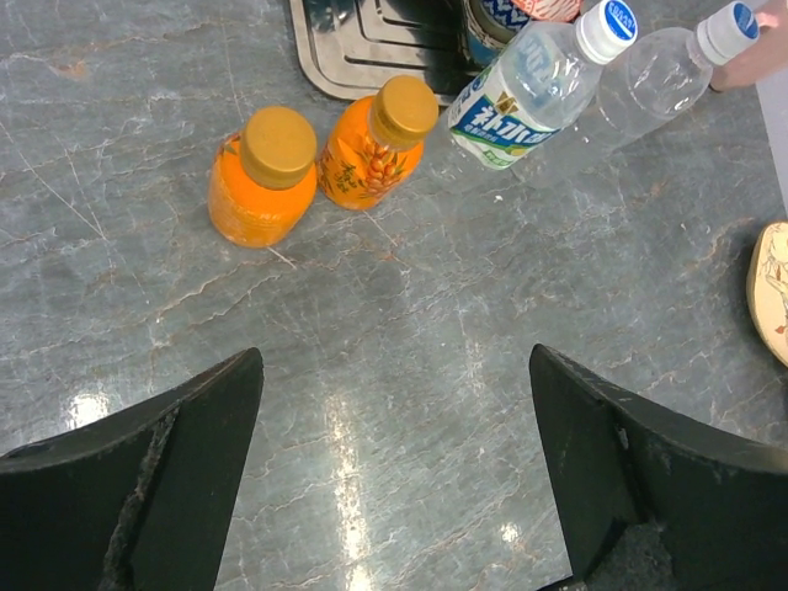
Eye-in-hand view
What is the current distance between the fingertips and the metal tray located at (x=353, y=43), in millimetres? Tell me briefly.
369 millimetres in a straight line.
